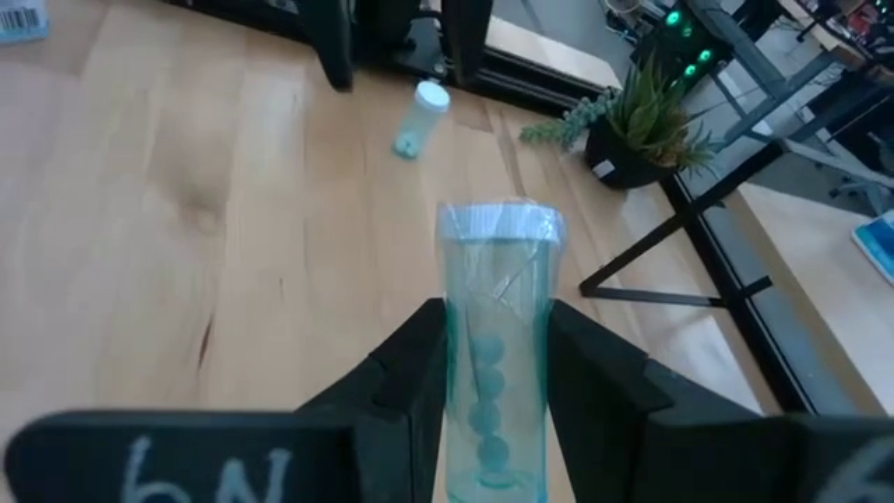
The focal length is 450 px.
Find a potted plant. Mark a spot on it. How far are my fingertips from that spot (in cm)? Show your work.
Where the fingertips would meet: pixel (489, 324), depth ≈ 10.9 cm
Potted plant: pixel (637, 120), depth ≈ 43.6 cm
Ahead = object depth - fingertip depth = 43.6 - 10.9 = 32.7 cm
Right of the fingertips ≈ 17.6 cm
Down from the fingertips ≈ -14.1 cm
Distance = √(ahead² + right² + down²) = √(32.7² + 17.6² + (-14.1)²) = 39.7 cm
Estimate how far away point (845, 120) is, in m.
3.43
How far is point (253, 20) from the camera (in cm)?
38.6
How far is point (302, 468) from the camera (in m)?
0.04
